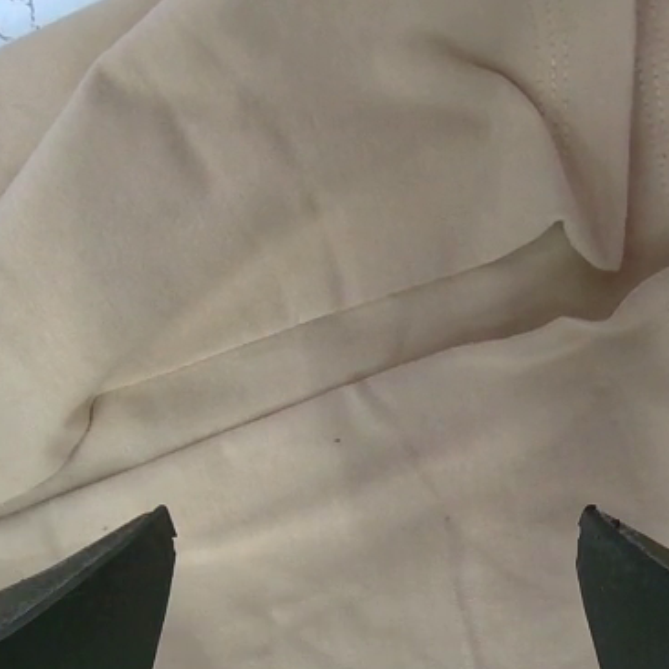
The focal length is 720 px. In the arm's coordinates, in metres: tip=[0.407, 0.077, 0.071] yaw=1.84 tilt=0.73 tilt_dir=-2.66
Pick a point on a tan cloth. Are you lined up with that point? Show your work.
Tan cloth: pixel (278, 267)
Going straight down, the gripper lands at: (412, 475)
Offset right in the picture ≈ -0.038 m
Offset up in the picture ≈ 0.058 m
Picture right, in the arm's axes = (cos(yaw), sin(yaw)) = (cos(1.84), sin(1.84)) = (-0.266, 0.964)
Picture up, in the arm's axes = (-sin(yaw), cos(yaw)) = (-0.964, -0.266)
Move = offset right × picture right + offset up × picture up = -0.038 × (-0.266, 0.964) + 0.058 × (-0.964, -0.266) = (-0.046, -0.052) m
Goal = tip + move = (0.407, 0.077) + (-0.046, -0.052) = (0.361, 0.025) m
Length of the move = √((-0.046)² + (-0.052)²) = 0.069 m
Lined up (within 0.02 m)? 0.069 ≥ 0.02, so no
